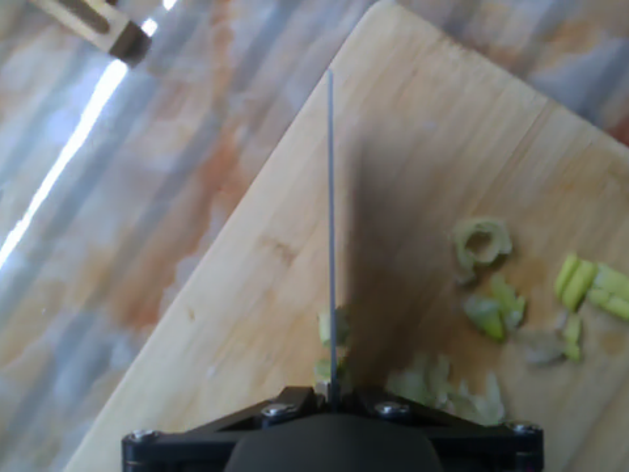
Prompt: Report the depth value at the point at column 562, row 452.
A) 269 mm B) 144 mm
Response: A

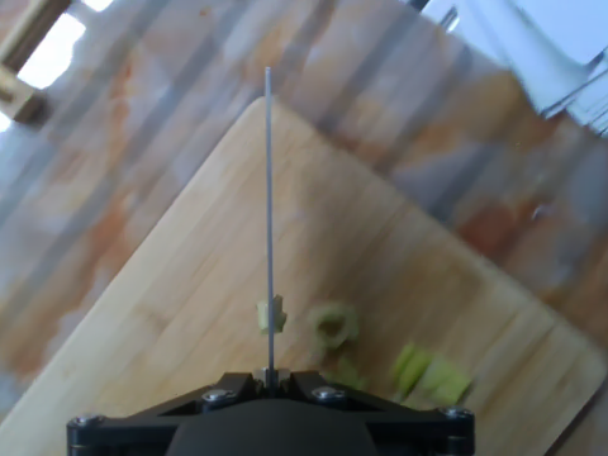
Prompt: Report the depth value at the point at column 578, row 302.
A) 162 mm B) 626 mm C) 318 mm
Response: C

